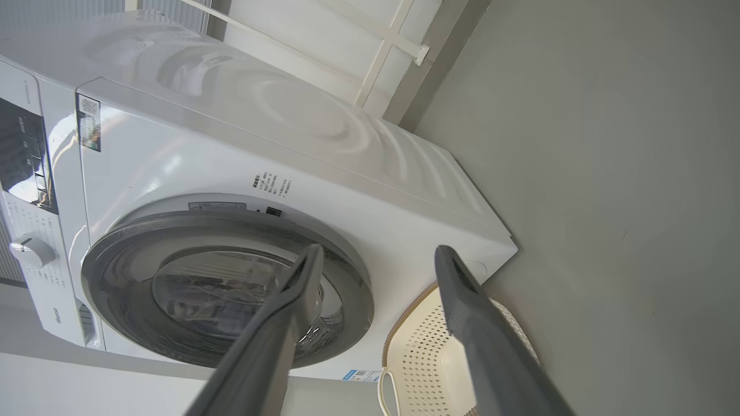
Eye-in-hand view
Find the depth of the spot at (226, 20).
Approximately 93.3 cm.
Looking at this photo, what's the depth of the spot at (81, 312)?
Looks like 47.8 cm.
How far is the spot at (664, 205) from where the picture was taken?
Around 35.0 cm.
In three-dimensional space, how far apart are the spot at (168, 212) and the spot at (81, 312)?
Estimated: 33.7 cm.
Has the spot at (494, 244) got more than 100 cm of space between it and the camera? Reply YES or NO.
NO
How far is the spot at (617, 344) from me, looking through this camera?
About 35.7 cm from the camera.
